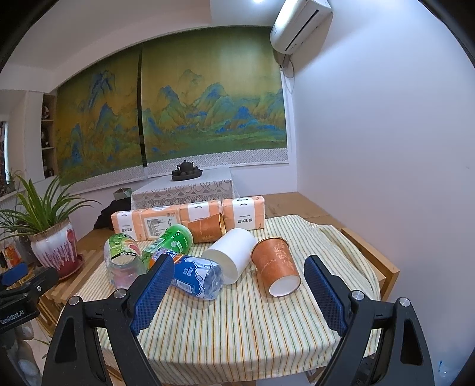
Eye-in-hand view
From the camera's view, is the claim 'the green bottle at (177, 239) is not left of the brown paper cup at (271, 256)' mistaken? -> yes
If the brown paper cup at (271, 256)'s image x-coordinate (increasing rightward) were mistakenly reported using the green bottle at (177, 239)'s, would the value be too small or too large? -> too small
